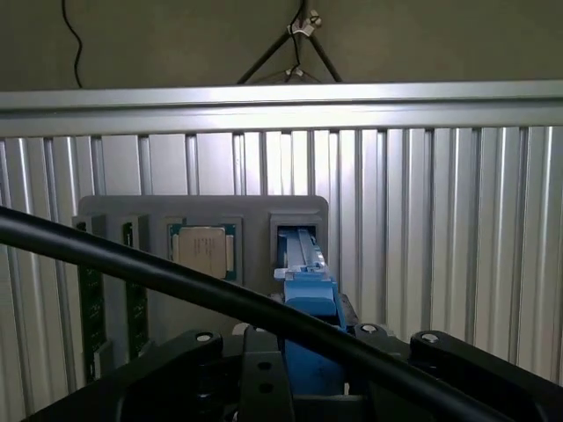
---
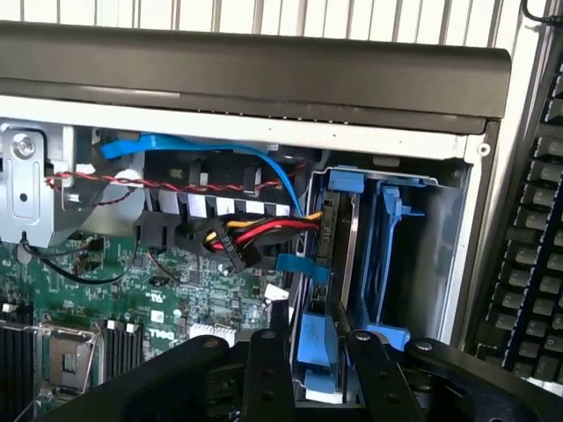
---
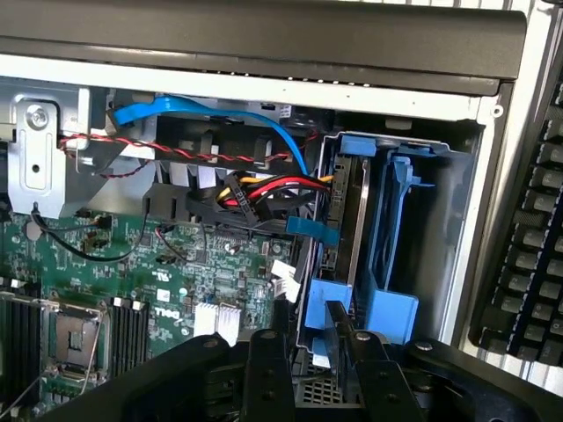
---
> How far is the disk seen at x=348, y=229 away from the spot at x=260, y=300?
I'd say 18.2cm.
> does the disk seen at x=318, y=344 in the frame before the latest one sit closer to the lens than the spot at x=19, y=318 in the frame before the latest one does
Yes.
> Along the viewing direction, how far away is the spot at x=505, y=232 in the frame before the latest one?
It's 29.4cm away.
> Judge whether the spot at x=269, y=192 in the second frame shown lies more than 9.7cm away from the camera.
Yes.
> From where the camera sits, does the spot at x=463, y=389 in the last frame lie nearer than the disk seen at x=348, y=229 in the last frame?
Yes.
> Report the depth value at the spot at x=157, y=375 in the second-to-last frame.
8.4cm, roughly.
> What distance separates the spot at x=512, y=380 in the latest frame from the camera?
Roughly 8.4cm from the viewpoint.
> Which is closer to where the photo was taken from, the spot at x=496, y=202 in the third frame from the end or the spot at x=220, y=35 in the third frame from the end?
The spot at x=496, y=202 in the third frame from the end, I think.
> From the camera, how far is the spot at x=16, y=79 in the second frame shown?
16.9cm or so.
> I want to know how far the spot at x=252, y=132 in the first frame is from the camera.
About 28.8cm.
